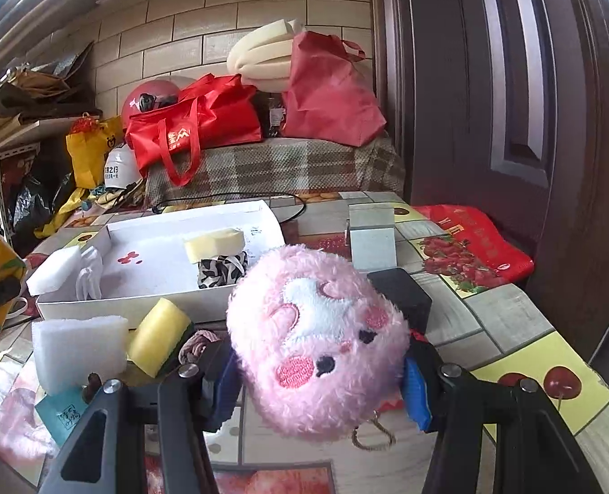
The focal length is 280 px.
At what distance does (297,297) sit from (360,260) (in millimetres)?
247

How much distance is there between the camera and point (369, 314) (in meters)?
0.089

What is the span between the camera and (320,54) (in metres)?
0.598

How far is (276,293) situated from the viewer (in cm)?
9.2

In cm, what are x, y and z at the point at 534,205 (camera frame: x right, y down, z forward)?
(48.1, -8.8, 43.3)

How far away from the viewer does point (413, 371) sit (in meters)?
0.078

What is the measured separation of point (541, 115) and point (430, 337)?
1.727ft

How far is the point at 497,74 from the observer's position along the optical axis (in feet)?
1.505

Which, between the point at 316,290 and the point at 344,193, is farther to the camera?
the point at 344,193

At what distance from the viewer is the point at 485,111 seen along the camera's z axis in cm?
54.6

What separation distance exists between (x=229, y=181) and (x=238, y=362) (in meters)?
0.689

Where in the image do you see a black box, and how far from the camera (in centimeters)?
[399,294], 22.2 centimeters

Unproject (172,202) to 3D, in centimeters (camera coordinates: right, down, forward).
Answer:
(-38.8, -12.8, 74.3)

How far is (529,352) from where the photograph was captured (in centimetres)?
16.5

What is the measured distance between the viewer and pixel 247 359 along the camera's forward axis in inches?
3.33

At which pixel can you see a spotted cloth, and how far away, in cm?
(221, 270), 26.9 cm

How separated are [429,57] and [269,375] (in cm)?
80.1

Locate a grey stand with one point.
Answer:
[370, 241]

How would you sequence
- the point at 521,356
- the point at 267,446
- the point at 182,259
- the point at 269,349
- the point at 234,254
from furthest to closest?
1. the point at 182,259
2. the point at 234,254
3. the point at 521,356
4. the point at 267,446
5. the point at 269,349

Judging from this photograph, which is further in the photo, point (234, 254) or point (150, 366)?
point (234, 254)

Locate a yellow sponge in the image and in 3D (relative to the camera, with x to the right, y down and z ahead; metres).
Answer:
(213,246), at (-0.089, -0.001, 0.261)

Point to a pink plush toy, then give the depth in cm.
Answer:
(318, 336), 8.1 cm

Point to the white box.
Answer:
(160, 294)
